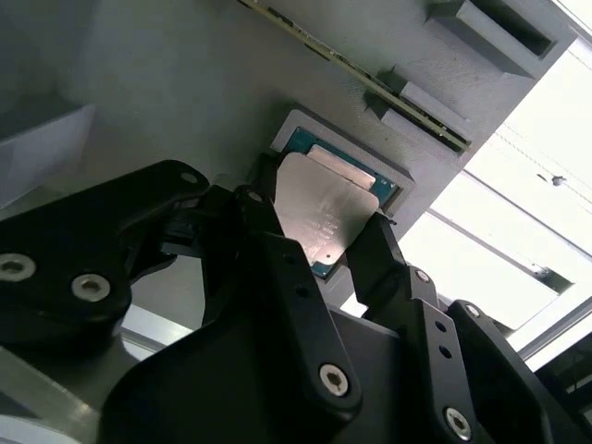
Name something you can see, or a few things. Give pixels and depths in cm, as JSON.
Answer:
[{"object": "cpu", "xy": [326, 206], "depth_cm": 14.2}, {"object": "thin green-edged board", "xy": [359, 75], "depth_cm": 10.7}]

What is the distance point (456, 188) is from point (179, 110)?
0.124m

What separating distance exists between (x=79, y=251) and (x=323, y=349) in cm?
4.9

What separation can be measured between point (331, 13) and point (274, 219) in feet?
0.253

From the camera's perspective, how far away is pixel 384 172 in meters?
0.143

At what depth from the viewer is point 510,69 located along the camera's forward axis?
0.124 metres

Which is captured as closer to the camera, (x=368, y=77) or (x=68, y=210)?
(x=68, y=210)

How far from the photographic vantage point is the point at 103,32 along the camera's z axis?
13.2 cm

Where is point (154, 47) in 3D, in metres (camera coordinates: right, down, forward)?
(-0.051, -0.063, 0.133)

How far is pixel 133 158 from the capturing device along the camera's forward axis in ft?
0.506

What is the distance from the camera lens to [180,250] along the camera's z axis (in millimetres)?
103

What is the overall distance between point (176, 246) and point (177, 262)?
0.082 m

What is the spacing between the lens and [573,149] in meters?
0.156

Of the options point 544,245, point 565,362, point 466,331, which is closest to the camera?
point 466,331

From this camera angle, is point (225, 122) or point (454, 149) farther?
point (225, 122)

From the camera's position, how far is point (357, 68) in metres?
0.134

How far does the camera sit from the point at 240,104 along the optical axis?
14.2cm

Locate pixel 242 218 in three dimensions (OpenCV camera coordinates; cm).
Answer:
(-1.4, 0.0, 10.0)
